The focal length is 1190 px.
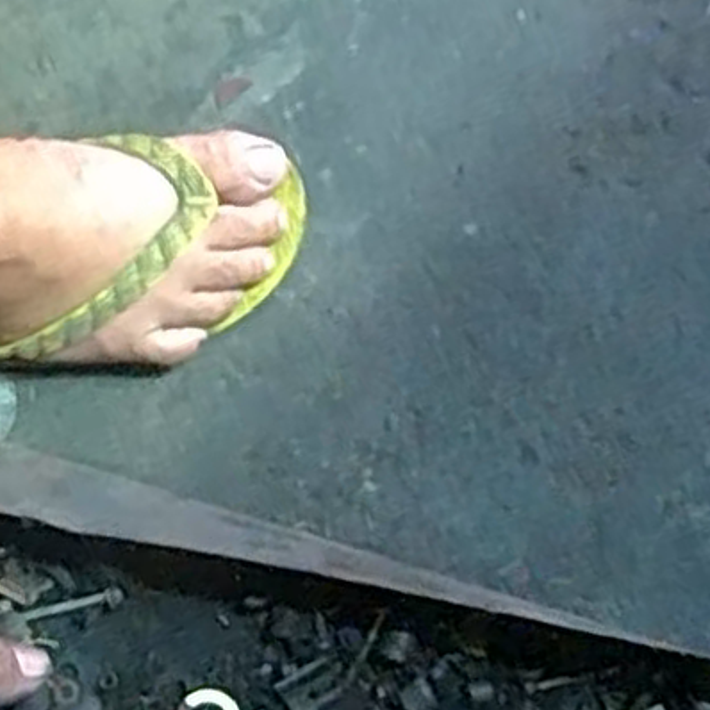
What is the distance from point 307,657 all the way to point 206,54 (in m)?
0.32

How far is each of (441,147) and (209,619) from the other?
0.891ft

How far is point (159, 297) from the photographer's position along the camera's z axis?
21.61 inches

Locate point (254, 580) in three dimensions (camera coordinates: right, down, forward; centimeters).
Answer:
(-4.6, 10.3, 54.4)

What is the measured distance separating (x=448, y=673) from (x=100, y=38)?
375 mm

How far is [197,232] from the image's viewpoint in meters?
0.55

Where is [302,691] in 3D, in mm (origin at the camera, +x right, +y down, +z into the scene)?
(-24, 150, 532)

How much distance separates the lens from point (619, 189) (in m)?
0.64

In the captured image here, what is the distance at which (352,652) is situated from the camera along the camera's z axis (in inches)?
21.09

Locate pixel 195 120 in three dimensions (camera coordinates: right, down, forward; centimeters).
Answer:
(-8.5, -12.4, 62.8)

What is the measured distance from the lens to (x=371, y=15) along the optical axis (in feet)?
2.14

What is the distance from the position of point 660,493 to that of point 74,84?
1.203 ft

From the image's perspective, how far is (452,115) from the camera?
0.64 m

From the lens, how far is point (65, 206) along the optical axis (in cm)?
52.0

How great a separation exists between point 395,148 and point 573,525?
0.21m

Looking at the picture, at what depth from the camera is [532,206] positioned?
627 mm

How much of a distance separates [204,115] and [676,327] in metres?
0.27

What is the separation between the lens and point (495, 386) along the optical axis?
597 mm
